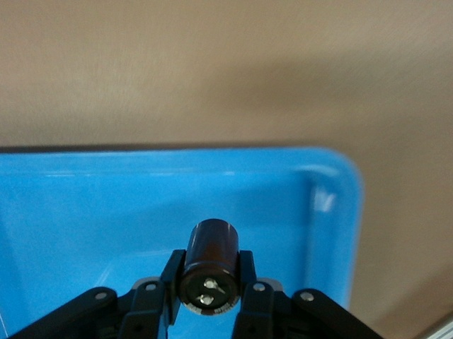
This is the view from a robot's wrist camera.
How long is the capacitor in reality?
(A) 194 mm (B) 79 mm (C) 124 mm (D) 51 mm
(D)

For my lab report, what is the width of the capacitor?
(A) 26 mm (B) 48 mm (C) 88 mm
(A)

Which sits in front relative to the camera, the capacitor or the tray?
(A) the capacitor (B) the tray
(A)

